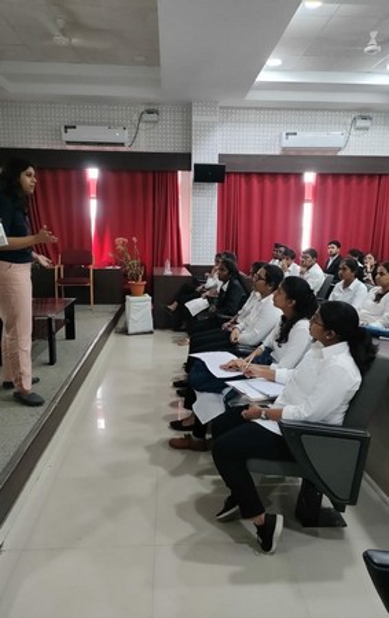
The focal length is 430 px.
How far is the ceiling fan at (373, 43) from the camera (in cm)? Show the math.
Edge pixels: (372, 30), (372, 54)
Physical span ≈ 23.7 cm
Span in the image = 54 - 30 = 24 px
Distance = focal length * physical span / span in the image = 430 * 23.7 / 24 = 424.6 cm
